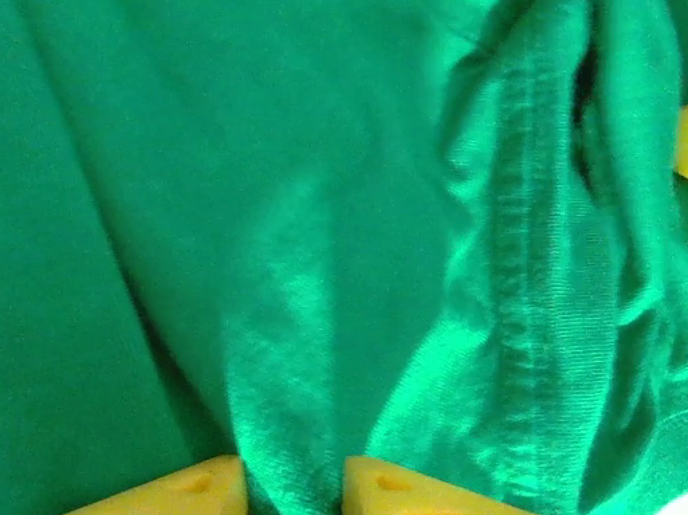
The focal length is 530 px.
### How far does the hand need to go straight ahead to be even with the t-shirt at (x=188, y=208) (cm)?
1.4 cm

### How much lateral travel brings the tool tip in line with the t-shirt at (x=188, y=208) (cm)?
1.7 cm left

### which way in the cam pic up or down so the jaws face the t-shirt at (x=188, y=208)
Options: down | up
up

